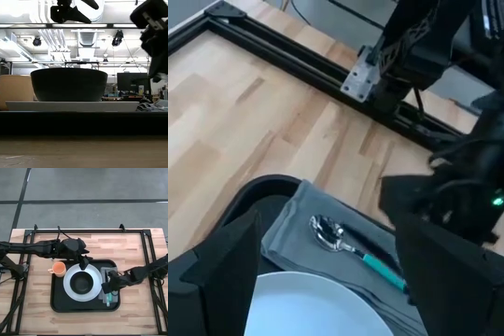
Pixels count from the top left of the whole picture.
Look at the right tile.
TCP advance needed to reach the teal-handled spoon at pixel column 329, row 232: 249mm
